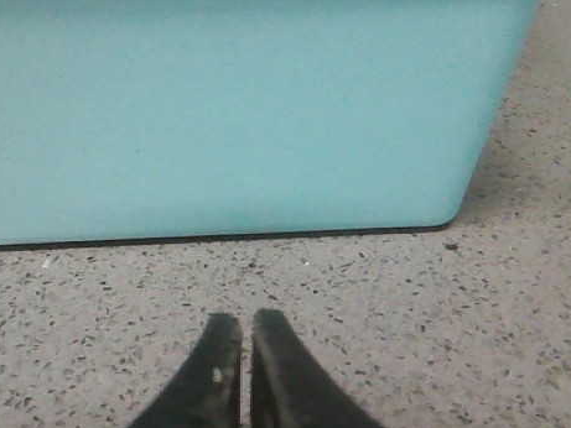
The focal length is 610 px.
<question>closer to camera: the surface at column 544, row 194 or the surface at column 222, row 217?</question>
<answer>the surface at column 222, row 217</answer>
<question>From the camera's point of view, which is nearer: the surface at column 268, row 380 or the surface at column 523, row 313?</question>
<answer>the surface at column 268, row 380</answer>
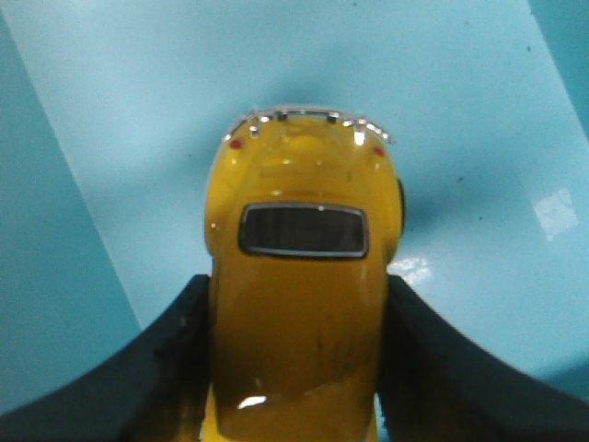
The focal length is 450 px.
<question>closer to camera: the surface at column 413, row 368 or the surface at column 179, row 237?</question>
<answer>the surface at column 413, row 368</answer>
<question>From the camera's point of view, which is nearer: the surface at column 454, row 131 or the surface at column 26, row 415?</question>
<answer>the surface at column 26, row 415</answer>
